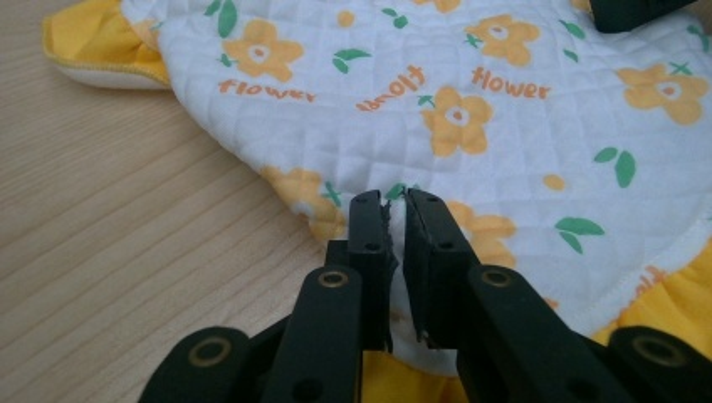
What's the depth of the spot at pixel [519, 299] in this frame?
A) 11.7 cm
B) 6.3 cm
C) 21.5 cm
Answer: B
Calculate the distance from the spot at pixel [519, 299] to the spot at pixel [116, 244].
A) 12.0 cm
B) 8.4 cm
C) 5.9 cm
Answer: A
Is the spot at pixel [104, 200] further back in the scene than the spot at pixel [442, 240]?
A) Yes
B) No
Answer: A
